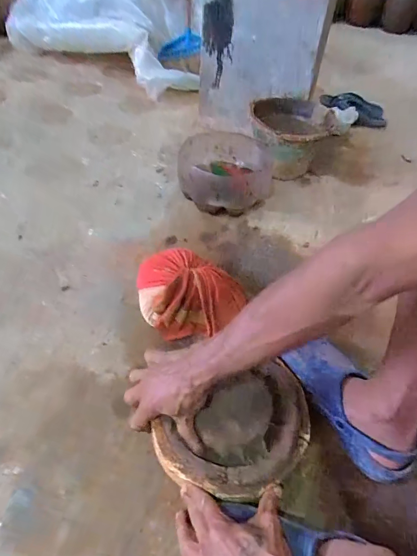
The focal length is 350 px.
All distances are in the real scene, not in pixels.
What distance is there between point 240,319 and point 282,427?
20.1 cm

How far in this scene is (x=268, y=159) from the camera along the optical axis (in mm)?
1027

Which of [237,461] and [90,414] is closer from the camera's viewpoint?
[237,461]

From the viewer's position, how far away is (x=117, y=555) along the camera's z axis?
43.8 cm

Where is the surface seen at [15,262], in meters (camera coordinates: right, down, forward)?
(-0.409, -0.032, 0.743)

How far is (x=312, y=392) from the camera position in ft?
1.832

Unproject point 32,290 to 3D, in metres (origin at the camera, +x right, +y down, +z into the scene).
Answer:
(-0.354, 0.026, 0.704)

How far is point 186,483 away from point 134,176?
811 mm

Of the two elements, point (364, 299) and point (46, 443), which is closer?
point (364, 299)

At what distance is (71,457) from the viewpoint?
0.510 metres

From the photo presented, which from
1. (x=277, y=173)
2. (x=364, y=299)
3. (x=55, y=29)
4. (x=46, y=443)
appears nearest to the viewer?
(x=364, y=299)

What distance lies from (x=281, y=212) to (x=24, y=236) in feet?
2.081

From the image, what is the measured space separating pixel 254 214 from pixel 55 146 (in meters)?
0.681

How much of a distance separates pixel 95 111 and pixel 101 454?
1110 mm

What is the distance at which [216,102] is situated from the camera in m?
1.275

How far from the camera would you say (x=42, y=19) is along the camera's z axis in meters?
1.546

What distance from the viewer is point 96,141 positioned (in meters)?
1.200

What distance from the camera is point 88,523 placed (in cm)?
45.9

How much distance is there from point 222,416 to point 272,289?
0.225 m

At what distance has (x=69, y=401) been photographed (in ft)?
1.848

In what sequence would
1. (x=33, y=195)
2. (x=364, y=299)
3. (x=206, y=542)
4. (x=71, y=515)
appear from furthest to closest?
1. (x=33, y=195)
2. (x=71, y=515)
3. (x=206, y=542)
4. (x=364, y=299)

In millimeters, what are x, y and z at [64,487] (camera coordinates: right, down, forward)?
(-198, 290, 484)

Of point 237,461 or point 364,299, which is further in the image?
point 237,461
